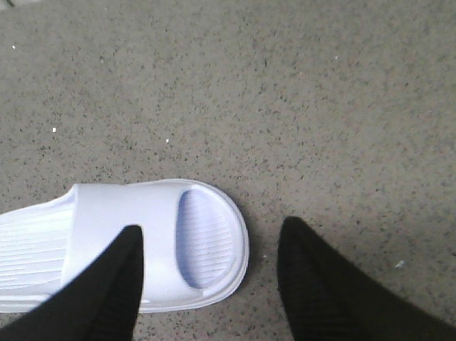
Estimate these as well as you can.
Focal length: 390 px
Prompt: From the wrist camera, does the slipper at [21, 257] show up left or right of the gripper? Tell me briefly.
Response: Easy: left.

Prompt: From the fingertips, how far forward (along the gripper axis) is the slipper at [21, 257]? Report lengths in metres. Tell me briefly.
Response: About 0.168 m.

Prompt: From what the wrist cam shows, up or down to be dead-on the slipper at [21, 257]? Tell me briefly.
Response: That's a move down.

